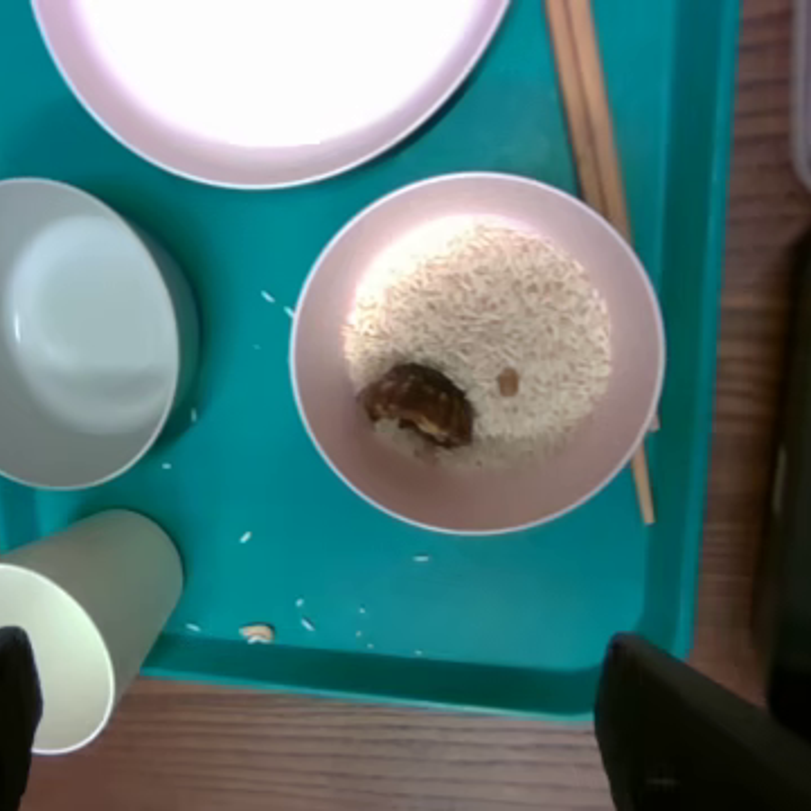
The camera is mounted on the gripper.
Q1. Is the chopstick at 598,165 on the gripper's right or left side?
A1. Right for the chopstick at 598,165.

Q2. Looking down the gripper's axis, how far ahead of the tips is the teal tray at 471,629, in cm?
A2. It's 16.9 cm.

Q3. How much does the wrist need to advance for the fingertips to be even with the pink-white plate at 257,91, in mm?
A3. Approximately 231 mm.

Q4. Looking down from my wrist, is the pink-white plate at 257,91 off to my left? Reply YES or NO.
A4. YES

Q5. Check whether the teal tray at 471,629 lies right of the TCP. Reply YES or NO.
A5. YES

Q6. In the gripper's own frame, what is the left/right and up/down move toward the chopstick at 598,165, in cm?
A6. The alignment correction needed for the chopstick at 598,165 in the gripper frame is 9.8 cm to the right and 4.1 cm up.

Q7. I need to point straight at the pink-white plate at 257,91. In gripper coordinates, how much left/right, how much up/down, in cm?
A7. It's 2.3 cm to the left and 6.3 cm up in the gripper's frame.

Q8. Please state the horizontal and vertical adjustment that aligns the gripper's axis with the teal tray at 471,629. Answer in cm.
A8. Aligning the claw with the teal tray at 471,629 in the gripper frame takes 6.6 cm to the right and 14.4 cm down.

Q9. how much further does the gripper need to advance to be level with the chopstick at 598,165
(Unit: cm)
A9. I'd say 19.4 cm.

